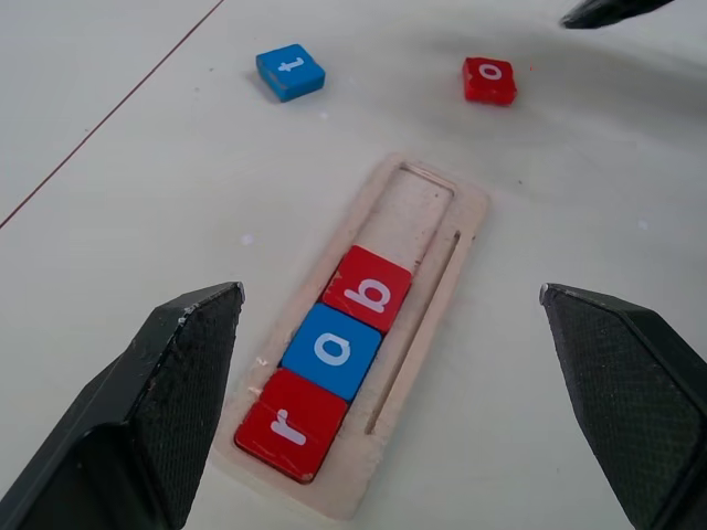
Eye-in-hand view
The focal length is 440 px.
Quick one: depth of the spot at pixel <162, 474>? 6.4 cm
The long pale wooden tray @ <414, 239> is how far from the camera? 20.8 cm
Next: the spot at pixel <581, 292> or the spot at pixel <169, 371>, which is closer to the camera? the spot at pixel <169, 371>
